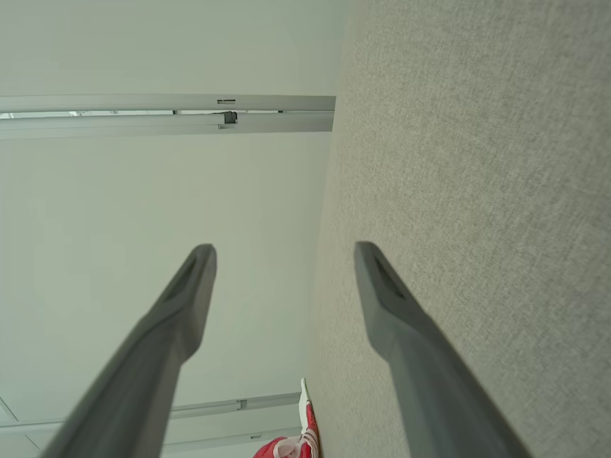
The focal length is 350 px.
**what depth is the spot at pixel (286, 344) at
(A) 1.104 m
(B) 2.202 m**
A

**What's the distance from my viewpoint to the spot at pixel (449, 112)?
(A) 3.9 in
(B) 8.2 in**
B

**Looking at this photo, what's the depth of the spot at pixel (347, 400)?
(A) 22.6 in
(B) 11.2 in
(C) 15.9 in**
C

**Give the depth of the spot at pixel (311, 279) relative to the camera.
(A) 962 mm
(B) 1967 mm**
A

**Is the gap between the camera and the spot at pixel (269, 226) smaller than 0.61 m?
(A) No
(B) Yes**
A

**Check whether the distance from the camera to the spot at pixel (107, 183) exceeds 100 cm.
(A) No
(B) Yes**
A

